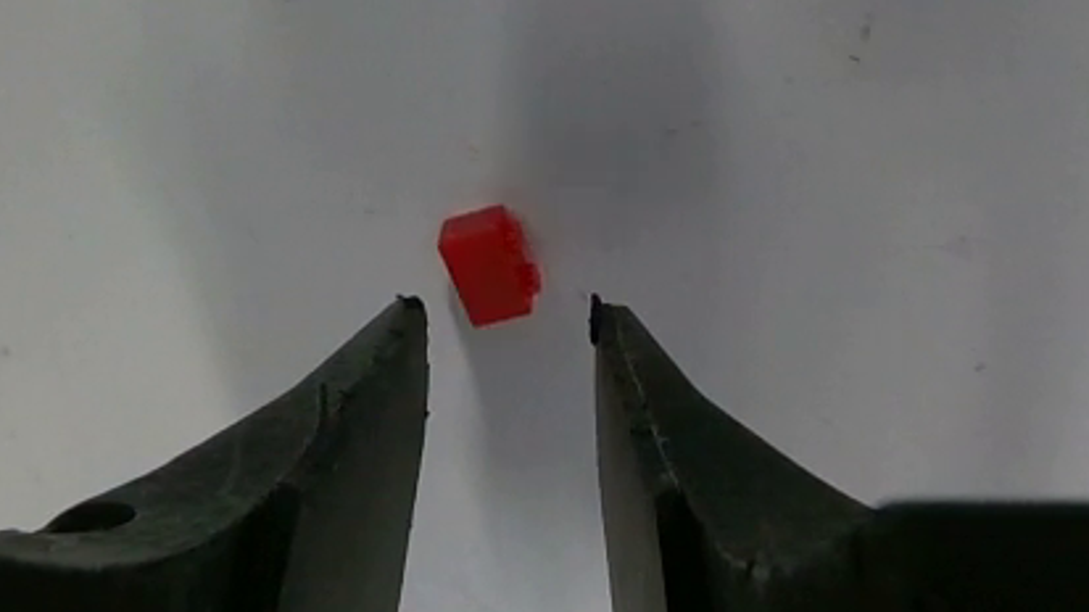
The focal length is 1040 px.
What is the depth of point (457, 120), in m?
0.15
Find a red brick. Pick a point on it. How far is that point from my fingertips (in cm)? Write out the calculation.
Where the fingertips would meet: pixel (505, 326), depth ≈ 14.9 cm
Red brick: pixel (491, 262), depth ≈ 15.6 cm
Ahead = object depth - fingertip depth = 15.6 - 14.9 = 0.7 cm
Right of the fingertips ≈ -0.2 cm
Down from the fingertips ≈ -0.9 cm
Distance = √(ahead² + right² + down²) = √(0.7² + (-0.2)² + (-0.9)²) = 1.2 cm
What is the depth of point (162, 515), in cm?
7.5
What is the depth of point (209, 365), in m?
0.17
